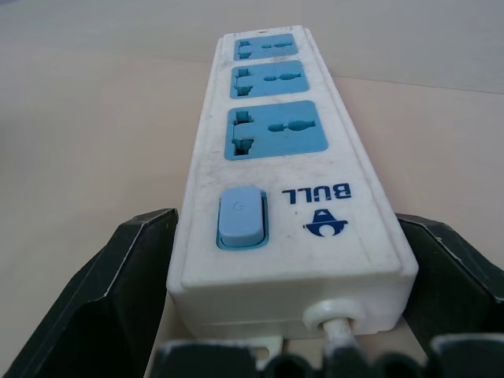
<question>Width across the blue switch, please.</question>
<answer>approx. 10 mm</answer>
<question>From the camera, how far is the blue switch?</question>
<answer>approx. 75 mm</answer>
